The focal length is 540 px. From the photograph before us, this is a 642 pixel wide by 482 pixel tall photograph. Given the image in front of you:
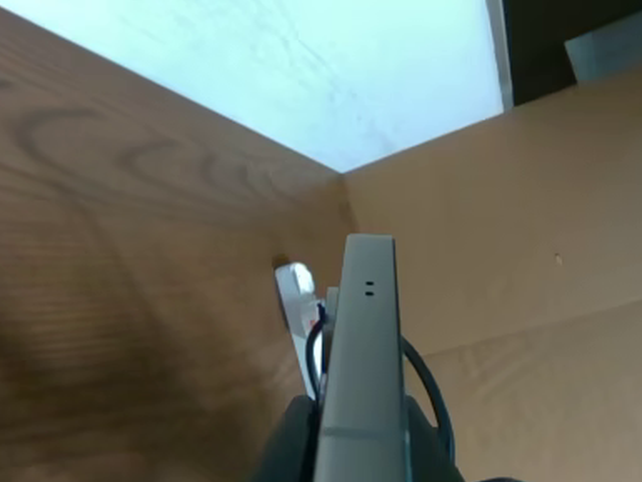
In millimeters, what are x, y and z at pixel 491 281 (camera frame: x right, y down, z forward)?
(320, 75, 1001)

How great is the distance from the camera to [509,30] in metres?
0.884

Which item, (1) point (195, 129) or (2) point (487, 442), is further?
(2) point (487, 442)

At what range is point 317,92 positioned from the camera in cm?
70.9

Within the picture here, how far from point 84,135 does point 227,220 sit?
21.3 cm

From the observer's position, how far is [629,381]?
35.62 inches

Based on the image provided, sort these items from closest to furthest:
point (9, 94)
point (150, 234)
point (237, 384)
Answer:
point (9, 94) → point (150, 234) → point (237, 384)

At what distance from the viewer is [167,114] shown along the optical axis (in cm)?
59.6

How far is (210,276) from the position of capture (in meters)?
0.578

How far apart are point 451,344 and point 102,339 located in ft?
2.455

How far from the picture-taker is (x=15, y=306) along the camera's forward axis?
0.359 m

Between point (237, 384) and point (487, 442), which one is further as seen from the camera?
point (487, 442)

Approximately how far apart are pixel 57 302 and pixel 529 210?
0.824 meters

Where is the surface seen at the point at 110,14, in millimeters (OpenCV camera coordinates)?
(-176, -191, 464)

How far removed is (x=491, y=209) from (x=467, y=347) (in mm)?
266

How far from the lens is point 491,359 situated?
99.7 centimetres

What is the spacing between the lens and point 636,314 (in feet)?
2.962

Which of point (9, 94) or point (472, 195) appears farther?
point (472, 195)

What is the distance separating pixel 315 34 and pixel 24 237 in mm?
346

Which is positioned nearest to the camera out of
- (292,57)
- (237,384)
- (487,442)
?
(237,384)

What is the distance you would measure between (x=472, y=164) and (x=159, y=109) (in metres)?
0.640

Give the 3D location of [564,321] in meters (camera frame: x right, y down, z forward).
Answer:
(0.439, 0.144, 0.948)

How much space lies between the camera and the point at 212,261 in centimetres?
59.1
